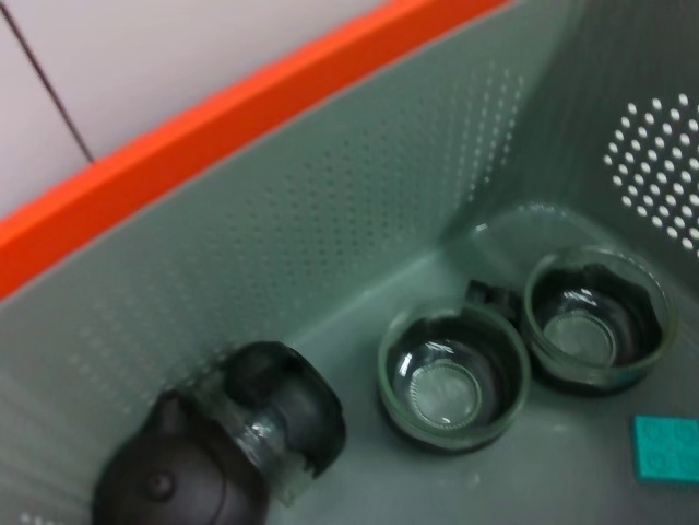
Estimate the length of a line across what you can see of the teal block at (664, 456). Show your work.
Real span ~ 3.2 cm
Edges: (664, 417), (664, 481)
Span in pixels = 481 - 417 = 64 px
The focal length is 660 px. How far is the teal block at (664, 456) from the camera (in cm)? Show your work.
Depth = focal length * real span / span in pixels = 660 * 3.2 / 64 = 33.0 cm
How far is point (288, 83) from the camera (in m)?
0.242
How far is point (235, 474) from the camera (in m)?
0.307
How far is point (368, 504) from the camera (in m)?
0.342
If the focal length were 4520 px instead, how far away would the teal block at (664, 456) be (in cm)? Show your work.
Depth = focal length * real span / span in pixels = 4520 * 3.2 / 64 = 226.0 cm
